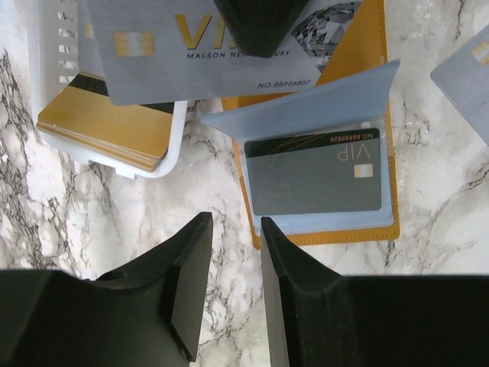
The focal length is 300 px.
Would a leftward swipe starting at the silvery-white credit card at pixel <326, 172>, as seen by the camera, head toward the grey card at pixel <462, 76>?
no
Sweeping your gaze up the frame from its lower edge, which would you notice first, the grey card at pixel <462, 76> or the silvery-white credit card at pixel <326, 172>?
the silvery-white credit card
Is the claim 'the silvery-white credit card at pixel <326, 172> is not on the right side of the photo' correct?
no
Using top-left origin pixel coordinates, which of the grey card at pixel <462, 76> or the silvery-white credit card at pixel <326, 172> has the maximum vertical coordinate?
the silvery-white credit card
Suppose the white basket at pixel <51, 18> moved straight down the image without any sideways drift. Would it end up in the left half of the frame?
yes
